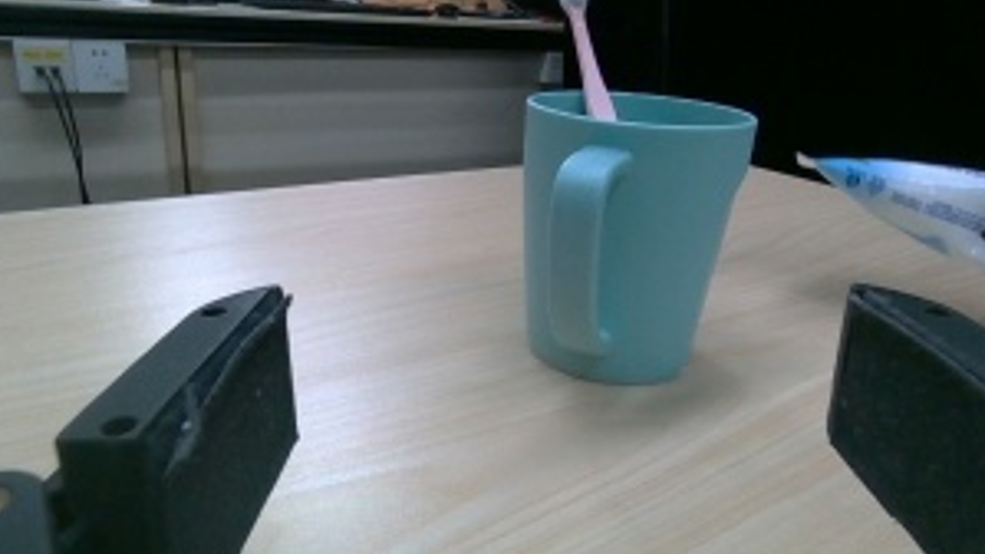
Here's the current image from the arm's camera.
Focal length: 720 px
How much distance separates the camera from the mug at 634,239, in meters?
approximately 0.246 m
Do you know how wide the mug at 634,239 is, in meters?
approximately 0.071 m
